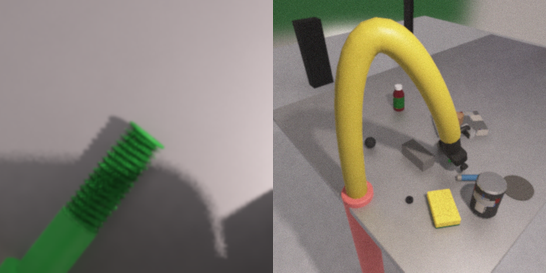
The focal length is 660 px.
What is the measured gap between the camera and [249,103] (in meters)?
0.122

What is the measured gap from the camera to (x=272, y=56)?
12.2cm

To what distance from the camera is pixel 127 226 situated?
124mm

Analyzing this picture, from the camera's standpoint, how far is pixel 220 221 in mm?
123

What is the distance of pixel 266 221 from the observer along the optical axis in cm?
12.2

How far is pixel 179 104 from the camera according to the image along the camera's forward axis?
123mm
